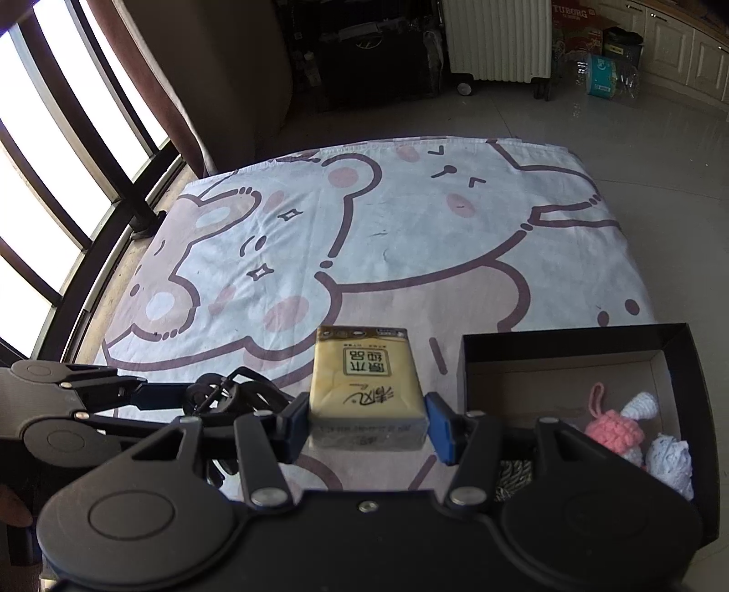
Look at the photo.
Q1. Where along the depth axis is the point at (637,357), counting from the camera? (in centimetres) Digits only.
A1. 23.4

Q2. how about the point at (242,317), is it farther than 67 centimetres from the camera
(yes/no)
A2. no

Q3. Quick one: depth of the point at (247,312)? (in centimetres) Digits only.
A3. 35.9

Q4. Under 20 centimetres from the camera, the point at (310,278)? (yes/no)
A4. no

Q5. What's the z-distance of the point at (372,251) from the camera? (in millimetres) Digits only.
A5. 369

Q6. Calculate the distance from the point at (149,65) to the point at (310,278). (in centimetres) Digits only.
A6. 52.0

